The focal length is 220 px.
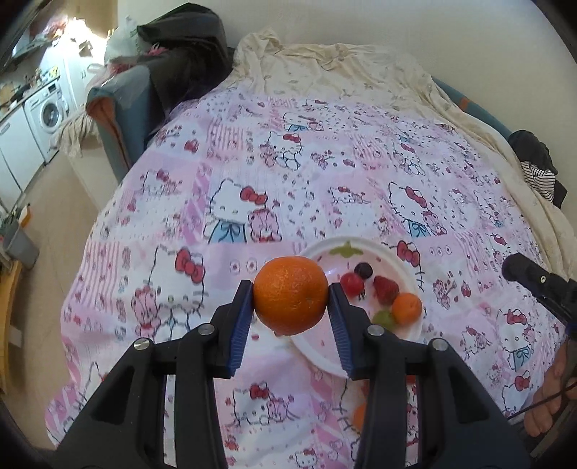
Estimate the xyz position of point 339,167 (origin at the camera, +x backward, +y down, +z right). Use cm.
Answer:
(-44.2, -13.3, 10.3)

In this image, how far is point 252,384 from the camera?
19.1 cm

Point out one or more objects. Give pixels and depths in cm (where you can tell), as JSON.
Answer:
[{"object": "strawberry", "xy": [386, 289], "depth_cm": 27.4}, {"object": "pink cartoon-cat bedspread", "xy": [324, 180], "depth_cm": 41.2}, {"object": "red tomato", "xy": [352, 283], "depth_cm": 27.8}, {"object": "white plate", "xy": [372, 260], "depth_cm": 31.8}, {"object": "washing machine", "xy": [50, 112]}, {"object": "chair", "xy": [125, 102], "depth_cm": 27.7}]

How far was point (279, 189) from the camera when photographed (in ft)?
1.227

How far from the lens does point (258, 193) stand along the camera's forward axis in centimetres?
36.0

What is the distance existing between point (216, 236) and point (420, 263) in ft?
1.033

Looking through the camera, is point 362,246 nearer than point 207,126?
Yes

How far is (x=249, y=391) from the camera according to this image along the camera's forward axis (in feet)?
0.610

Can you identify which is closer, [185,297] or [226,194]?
[185,297]

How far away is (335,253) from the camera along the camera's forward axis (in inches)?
12.46

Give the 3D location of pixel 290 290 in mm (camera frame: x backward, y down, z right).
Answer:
(-103, 28, 0)

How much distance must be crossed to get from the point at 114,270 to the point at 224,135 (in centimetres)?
34.1

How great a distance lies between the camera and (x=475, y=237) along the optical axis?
1.166ft

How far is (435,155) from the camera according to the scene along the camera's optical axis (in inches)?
21.66

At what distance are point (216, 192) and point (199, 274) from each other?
148 millimetres

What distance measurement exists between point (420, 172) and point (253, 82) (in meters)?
0.745

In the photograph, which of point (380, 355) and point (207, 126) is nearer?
point (380, 355)

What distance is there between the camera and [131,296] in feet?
0.709
